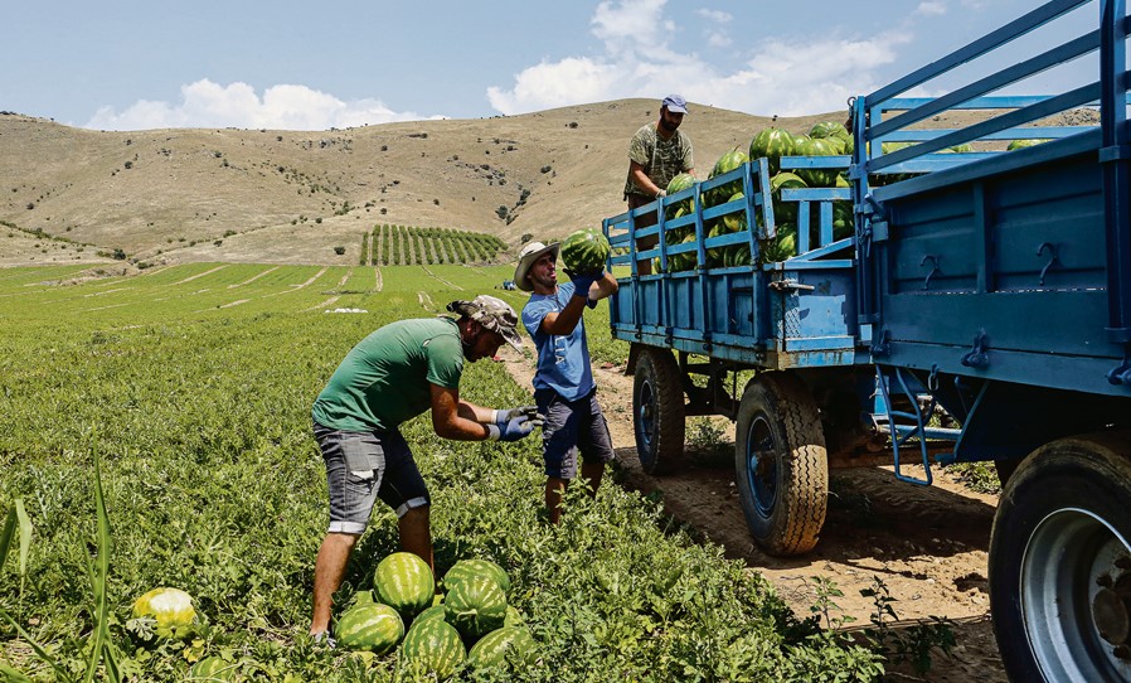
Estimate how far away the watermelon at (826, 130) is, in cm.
662.9
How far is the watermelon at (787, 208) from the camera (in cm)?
554.7
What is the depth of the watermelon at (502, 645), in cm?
401.2
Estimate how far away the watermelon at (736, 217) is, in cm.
609.4
